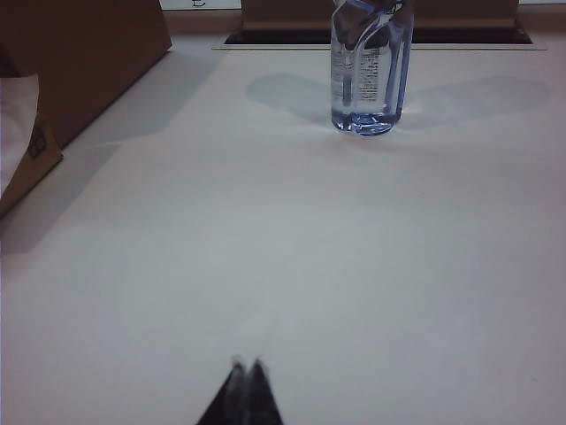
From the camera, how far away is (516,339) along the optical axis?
20.4 cm

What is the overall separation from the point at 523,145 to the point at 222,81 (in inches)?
11.93

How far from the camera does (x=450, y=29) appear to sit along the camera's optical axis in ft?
1.688

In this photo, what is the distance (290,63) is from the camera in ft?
1.547

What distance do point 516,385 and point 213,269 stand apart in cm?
17.2

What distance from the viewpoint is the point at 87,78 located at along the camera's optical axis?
385 millimetres

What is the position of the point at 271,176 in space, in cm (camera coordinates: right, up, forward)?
(-1.3, 2.7, 31.6)

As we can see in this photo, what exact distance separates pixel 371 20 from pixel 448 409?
0.252 meters

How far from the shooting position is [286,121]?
0.377 m

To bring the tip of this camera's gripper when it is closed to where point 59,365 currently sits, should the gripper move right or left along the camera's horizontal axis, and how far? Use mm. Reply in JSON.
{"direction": "left", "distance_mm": 111}

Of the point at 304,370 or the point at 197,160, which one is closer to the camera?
the point at 304,370

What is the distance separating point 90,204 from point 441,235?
0.254 metres

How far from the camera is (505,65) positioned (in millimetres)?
428

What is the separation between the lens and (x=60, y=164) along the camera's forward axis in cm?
35.0

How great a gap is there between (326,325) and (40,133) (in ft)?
0.903

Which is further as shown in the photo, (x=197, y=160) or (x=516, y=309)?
(x=197, y=160)

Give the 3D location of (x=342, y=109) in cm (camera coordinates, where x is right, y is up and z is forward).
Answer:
(4.7, 8.7, 34.5)

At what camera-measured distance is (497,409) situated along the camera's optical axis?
0.593 ft

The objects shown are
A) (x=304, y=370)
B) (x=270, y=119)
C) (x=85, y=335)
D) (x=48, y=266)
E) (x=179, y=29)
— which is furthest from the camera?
(x=179, y=29)

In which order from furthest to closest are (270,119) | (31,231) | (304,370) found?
(270,119) → (31,231) → (304,370)

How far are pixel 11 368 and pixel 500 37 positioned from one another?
1.845 ft

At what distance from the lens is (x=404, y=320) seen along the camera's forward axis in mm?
217

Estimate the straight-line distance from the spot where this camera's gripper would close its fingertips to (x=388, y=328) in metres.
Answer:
0.135

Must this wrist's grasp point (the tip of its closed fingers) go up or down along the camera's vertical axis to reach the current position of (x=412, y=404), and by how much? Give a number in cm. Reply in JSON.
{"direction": "down", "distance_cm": 5.1}

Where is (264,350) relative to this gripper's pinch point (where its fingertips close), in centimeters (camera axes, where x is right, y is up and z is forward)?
(-0.3, -3.5, 11.3)

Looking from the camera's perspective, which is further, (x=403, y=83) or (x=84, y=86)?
(x=84, y=86)

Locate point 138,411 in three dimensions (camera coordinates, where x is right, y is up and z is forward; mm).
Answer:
(-71, -94, 191)
